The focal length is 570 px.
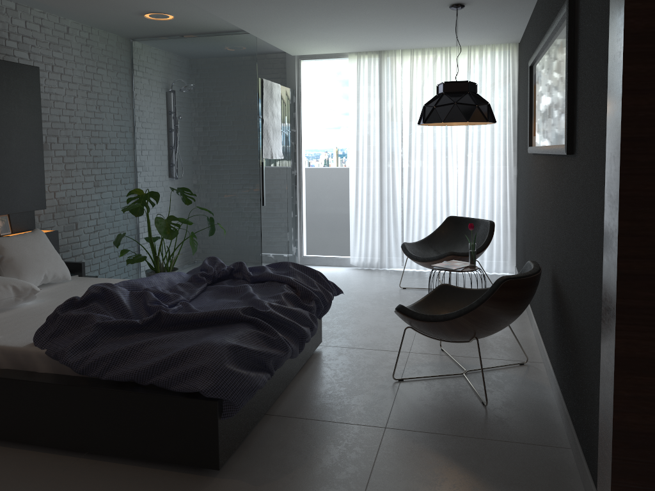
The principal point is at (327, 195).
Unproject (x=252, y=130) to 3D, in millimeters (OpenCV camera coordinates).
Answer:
(-746, -646, 5609)

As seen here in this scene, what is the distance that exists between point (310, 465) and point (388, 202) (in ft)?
13.8

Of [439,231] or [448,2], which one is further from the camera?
[439,231]

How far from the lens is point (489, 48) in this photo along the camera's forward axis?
20.0ft

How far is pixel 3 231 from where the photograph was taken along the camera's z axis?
4175 mm

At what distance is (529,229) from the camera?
4709mm

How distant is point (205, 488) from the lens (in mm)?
2297

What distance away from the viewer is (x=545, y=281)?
360 centimetres

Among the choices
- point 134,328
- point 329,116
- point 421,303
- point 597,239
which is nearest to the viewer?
point 597,239

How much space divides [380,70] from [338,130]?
86 centimetres

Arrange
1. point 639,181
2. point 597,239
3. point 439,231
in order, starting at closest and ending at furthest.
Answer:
1. point 639,181
2. point 597,239
3. point 439,231

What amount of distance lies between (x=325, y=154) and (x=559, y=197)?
3.92 metres

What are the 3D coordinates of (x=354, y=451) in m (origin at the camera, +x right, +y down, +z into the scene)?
(0.12, 1.17, 2.57)

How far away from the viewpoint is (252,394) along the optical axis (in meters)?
2.45

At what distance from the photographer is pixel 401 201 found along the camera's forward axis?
21.1ft

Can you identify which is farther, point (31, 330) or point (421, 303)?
point (421, 303)

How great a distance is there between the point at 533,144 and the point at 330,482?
118 inches

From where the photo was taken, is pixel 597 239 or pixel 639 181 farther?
pixel 597 239

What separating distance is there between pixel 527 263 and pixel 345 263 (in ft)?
11.3

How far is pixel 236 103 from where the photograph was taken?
5.63m

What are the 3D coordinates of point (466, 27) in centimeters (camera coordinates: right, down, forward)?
(126, -153, 513)

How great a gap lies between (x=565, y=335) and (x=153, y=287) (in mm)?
2233

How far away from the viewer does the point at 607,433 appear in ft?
3.33
